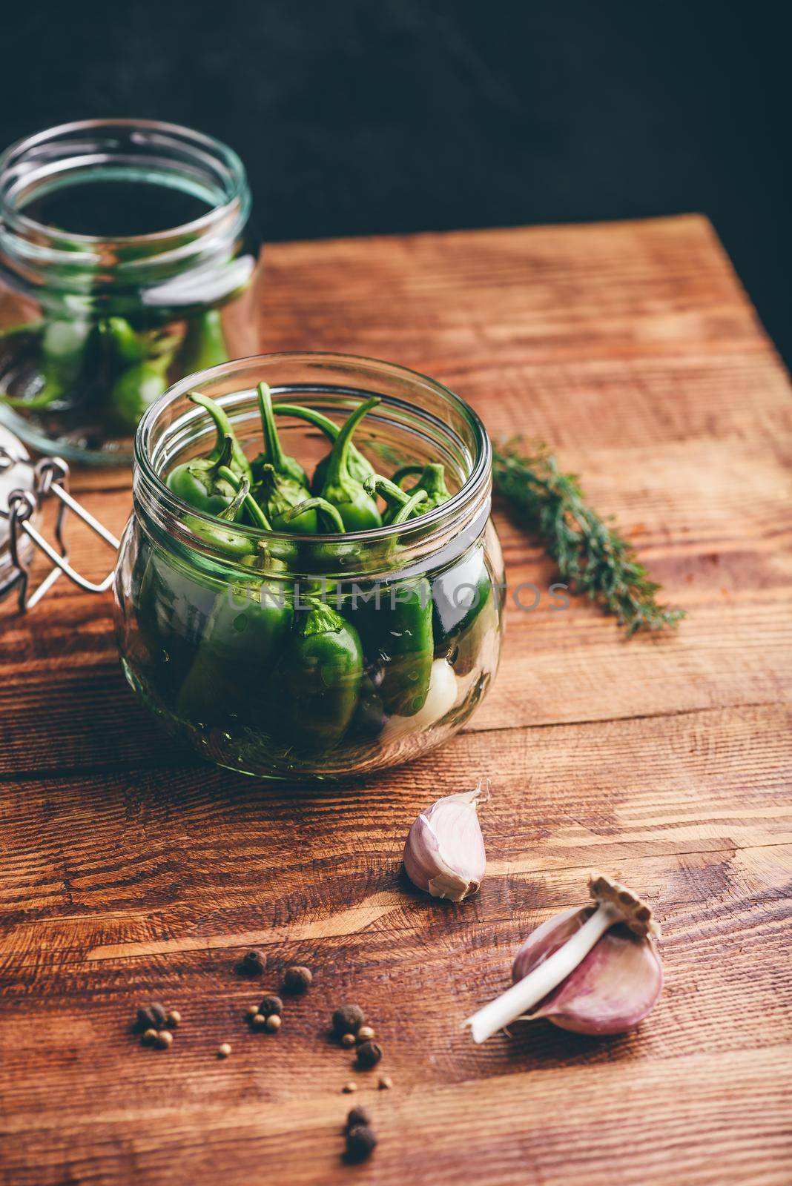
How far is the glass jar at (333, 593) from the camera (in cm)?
68.1
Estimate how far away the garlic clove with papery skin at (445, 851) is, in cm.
69.0
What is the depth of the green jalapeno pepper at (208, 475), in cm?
69.7
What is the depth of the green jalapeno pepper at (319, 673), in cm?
66.9
